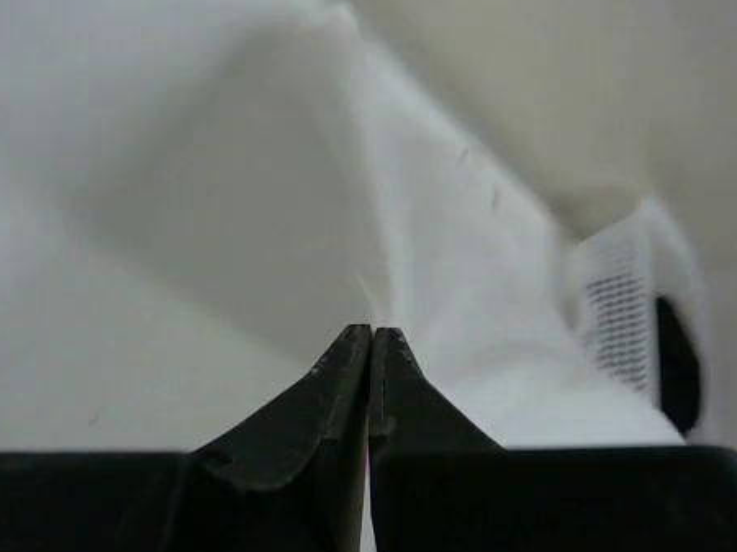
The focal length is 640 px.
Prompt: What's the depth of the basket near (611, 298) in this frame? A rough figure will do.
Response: Looks like 733 mm.

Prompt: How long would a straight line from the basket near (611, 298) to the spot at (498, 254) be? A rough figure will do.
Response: Looks like 166 mm.

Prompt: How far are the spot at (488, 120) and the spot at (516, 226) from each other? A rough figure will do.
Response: ~124 mm

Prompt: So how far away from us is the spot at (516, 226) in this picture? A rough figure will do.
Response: Estimated at 716 mm.

